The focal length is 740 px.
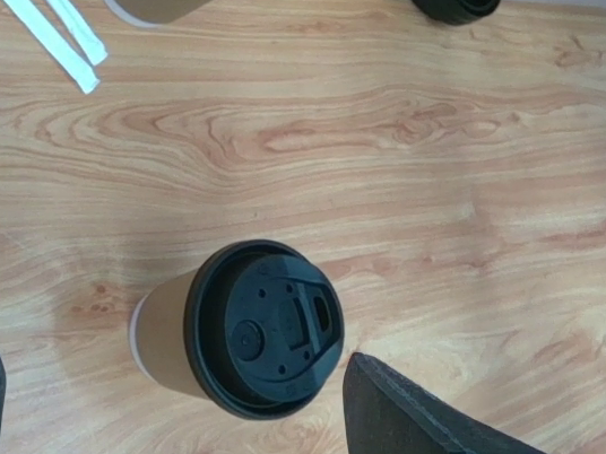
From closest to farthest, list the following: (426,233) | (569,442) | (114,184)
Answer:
1. (114,184)
2. (426,233)
3. (569,442)

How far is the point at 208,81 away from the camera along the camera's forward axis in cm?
48.1

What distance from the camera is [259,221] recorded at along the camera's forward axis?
1.602ft

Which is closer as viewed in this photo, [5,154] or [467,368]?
[5,154]

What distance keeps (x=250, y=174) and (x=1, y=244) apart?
0.18 m

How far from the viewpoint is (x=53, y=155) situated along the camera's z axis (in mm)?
401

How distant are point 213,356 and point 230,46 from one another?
0.794 feet

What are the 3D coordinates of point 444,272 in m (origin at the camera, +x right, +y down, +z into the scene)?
(0.107, 0.037, 0.599)

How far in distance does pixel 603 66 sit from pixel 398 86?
1.000 feet

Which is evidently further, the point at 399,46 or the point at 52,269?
the point at 399,46

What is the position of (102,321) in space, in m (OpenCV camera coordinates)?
(-0.114, 0.053, 0.402)

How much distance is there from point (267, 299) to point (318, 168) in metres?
0.20

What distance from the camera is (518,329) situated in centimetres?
64.8

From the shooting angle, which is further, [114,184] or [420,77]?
[420,77]

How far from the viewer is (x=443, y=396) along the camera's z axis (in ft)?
1.89

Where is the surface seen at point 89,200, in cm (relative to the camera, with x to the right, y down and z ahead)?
(-12.3, -1.6, 41.1)

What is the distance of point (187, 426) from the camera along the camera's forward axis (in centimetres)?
42.7

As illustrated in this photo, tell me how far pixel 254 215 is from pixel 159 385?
13.1cm

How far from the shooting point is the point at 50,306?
38.4 cm

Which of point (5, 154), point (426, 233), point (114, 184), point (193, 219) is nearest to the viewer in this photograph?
point (5, 154)

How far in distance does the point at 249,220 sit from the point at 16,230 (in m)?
0.16

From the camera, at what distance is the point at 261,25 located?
0.52m

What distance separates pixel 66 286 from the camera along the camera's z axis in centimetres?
39.2
